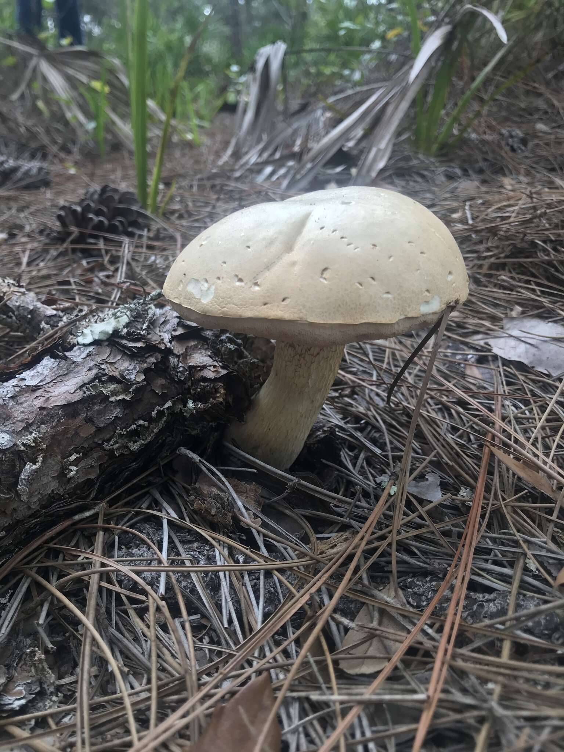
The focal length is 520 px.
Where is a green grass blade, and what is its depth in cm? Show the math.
Pixel: (169, 117)
Edge pixels: (149, 210), (207, 17)
Size in the image = sqrt((207 - 149)**2 + (210 - 17)**2) = 202 px
Actual size ~ 15.8 cm
Depth = focal length * actual size / size in the image = 520 * 15.8 / 202 = 40.7 cm
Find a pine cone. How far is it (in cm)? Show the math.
Pixel: (103, 216)
Edge pixels: (58, 221), (144, 211)
Size in the image = sqrt((144 - 58)**2 + (221 - 211)**2) = 87 px
Actual size ~ 7.0 cm
Depth = focal length * actual size / size in the image = 520 * 7.0 / 87 = 41.8 cm
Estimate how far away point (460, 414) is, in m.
0.283
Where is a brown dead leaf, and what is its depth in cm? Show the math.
Pixel: (374, 641)
Edge pixels: (353, 674), (400, 590)
Size in the image = sqrt((400 - 353)**2 + (674 - 590)**2) = 96 px
Actual size ~ 3.4 cm
Depth = focal length * actual size / size in the image = 520 * 3.4 / 96 = 18.4 cm
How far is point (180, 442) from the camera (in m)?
0.251
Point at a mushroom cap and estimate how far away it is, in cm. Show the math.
Pixel: (321, 268)
Edge pixels: (165, 281), (461, 259)
Size in the image = sqrt((461 - 165)**2 + (281 - 259)**2) = 297 px
Actual size ~ 10.7 cm
Depth = focal length * actual size / size in the image = 520 * 10.7 / 297 = 18.7 cm
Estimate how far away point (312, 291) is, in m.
0.178
